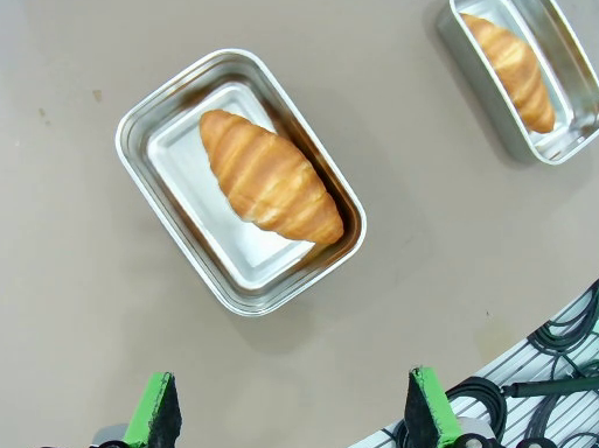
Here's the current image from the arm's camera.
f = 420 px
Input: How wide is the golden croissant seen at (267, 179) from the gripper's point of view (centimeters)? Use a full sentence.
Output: The breadth of the golden croissant seen at (267, 179) is about 6.7 cm.
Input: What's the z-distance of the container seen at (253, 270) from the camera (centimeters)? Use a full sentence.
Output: The camera sees the container seen at (253, 270) at a depth of 36.5 cm.
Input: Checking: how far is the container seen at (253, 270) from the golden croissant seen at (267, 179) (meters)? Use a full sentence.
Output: Between the container seen at (253, 270) and the golden croissant seen at (267, 179), the distance is 0.088 m.
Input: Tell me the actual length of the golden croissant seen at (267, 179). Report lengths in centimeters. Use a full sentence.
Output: The actual length of the golden croissant seen at (267, 179) is close to 12.0 cm.
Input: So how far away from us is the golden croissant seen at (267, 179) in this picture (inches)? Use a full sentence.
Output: The z-distance from the camera to the golden croissant seen at (267, 179) is 12.2 in.
